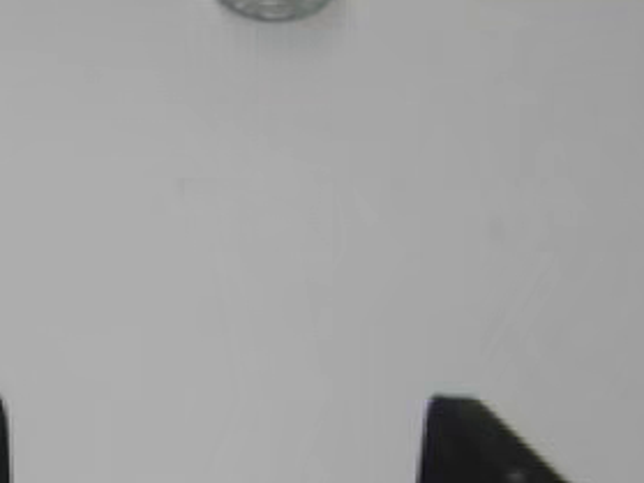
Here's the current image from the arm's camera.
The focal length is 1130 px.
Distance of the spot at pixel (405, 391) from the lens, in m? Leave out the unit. 0.402
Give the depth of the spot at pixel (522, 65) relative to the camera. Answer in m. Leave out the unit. 0.514
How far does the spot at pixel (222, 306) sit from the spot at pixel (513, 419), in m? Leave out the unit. 0.107
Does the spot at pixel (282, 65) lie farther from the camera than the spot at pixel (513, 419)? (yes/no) yes
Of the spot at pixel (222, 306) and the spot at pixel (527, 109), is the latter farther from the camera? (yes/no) yes
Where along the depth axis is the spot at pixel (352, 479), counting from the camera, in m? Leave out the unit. 0.379
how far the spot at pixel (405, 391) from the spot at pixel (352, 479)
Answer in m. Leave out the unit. 0.039
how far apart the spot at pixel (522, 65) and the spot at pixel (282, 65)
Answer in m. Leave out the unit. 0.106
